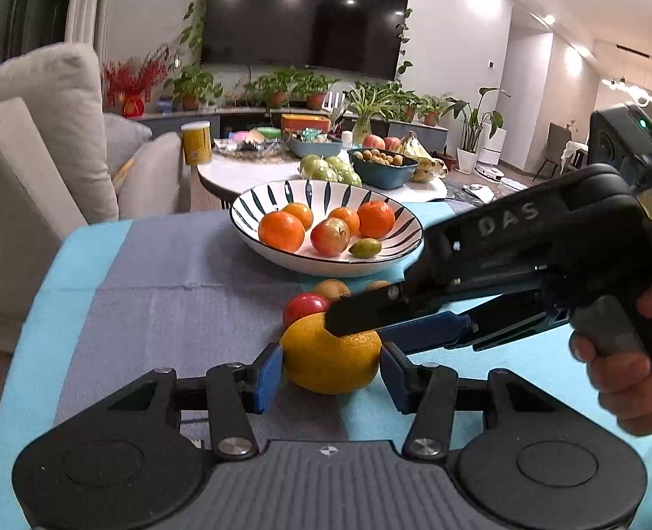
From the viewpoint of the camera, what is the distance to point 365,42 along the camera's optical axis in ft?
7.363

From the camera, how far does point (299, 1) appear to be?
1.871m

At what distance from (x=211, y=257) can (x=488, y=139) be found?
3357 millimetres

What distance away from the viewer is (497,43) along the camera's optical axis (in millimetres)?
2681

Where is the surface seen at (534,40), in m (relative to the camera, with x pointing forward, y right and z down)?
(2.874, 2.762, -3.033)

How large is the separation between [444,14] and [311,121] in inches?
99.16

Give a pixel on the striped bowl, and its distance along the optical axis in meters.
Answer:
[259, 198], 0.335 meters

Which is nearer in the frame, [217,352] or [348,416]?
[348,416]

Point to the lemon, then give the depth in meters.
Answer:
(331,354), 0.148 meters

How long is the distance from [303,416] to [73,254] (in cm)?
26.9

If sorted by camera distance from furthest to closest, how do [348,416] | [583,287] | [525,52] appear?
[525,52]
[348,416]
[583,287]

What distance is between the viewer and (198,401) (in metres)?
0.085

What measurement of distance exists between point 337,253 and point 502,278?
0.182 meters

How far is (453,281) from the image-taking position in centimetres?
10.9

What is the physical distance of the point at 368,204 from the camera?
1.045 feet

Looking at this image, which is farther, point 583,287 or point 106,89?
point 106,89

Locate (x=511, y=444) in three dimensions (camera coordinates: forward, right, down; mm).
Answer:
(53, 39, 37)

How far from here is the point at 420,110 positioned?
8.682ft

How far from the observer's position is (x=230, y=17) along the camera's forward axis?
177.6cm
